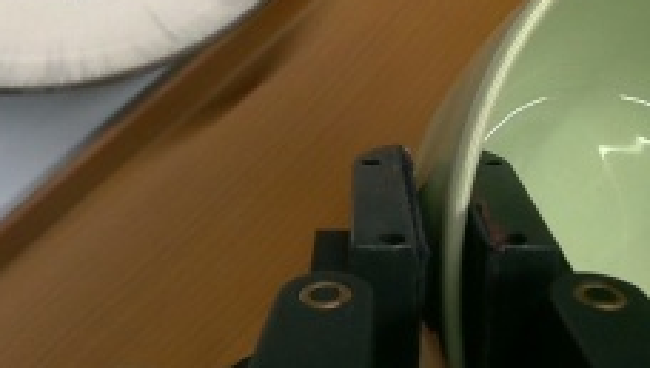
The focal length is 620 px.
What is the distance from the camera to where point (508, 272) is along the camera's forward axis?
77mm

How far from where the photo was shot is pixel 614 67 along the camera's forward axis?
0.173m

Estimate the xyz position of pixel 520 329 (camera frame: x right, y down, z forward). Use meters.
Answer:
(0.025, 0.019, 0.079)

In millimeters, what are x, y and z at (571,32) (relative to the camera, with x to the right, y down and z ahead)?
(66, -41, 160)

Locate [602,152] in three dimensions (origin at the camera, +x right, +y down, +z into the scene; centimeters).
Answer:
(8.4, -0.9, 18.1)

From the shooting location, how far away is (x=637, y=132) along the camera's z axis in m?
0.181

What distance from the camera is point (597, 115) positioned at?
0.180m

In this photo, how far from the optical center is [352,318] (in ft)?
0.230

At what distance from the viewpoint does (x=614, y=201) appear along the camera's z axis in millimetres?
183

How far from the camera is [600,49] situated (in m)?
0.168

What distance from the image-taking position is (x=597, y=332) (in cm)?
6.5

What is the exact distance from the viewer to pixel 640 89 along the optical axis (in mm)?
178
